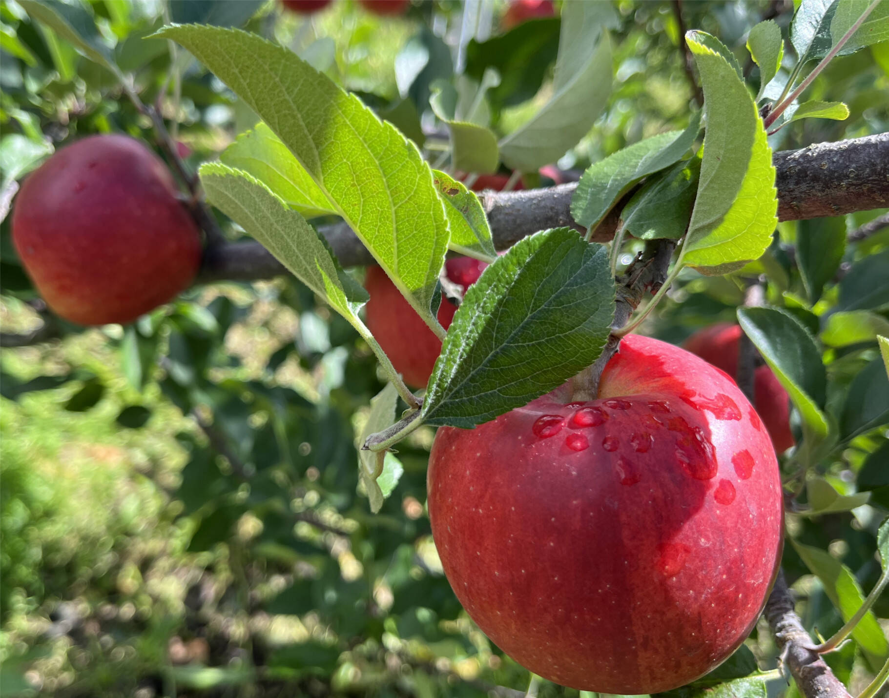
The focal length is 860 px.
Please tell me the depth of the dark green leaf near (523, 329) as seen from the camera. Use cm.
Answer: 19.3 centimeters
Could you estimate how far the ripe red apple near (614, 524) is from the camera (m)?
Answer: 0.188 meters
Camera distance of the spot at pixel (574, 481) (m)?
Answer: 0.189 meters
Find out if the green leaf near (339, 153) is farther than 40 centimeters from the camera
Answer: no
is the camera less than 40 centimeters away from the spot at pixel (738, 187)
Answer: yes
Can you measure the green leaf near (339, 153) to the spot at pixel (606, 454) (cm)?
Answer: 8.9 centimeters
